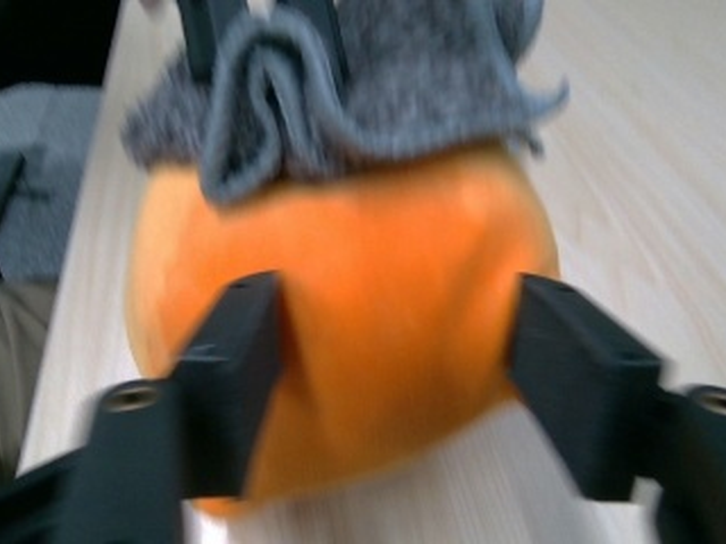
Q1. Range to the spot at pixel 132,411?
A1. Depth: 6 cm.

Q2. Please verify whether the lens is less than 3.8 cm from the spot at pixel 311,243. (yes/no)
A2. No.

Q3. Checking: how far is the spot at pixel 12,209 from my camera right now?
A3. 117 cm.

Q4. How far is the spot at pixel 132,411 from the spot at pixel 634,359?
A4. Best guess: 7 cm.

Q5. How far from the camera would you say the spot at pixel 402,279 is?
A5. Depth: 9 cm.

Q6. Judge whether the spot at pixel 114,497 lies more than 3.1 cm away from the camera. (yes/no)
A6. Yes.

